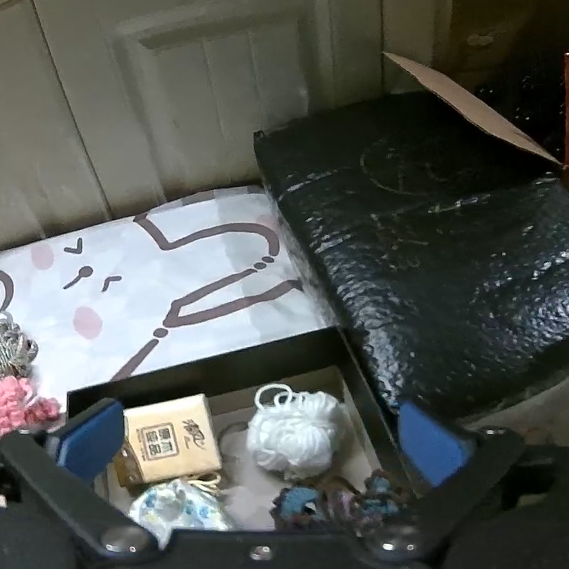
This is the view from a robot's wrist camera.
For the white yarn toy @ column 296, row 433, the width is 6 cm.
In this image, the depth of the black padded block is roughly 32 cm.
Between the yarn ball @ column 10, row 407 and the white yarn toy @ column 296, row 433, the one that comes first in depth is the white yarn toy.
